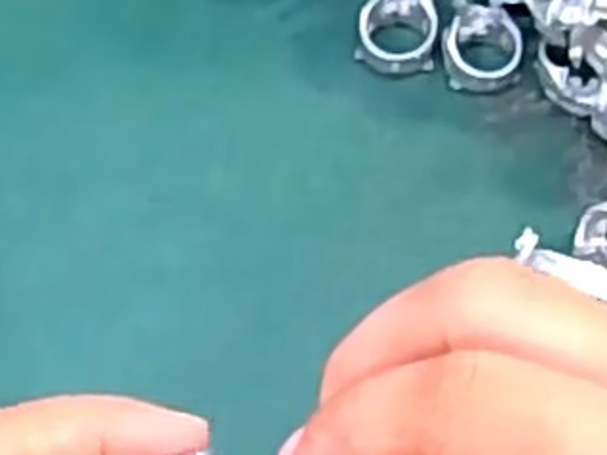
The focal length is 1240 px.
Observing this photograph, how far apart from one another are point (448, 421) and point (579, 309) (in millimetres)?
34

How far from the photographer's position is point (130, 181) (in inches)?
14.56

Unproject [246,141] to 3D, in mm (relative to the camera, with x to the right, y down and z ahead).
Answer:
(-17, -26, 372)

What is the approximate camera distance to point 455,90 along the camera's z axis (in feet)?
1.24

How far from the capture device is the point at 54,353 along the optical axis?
341 millimetres

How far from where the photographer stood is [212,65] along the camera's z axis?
390 millimetres

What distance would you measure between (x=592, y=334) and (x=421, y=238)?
144 millimetres

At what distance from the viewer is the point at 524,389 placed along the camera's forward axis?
0.20 metres

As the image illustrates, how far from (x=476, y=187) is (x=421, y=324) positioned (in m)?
0.15

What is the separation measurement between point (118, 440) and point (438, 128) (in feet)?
0.61

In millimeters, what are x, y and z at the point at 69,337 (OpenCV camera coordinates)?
(-65, 31, 344)

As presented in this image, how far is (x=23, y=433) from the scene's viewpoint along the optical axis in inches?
8.06

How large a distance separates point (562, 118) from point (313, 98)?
0.07 metres

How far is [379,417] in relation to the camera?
203mm

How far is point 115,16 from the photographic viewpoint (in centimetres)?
40.3

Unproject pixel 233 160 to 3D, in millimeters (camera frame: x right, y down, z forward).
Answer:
(-21, -20, 370)

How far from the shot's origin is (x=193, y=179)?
367 millimetres
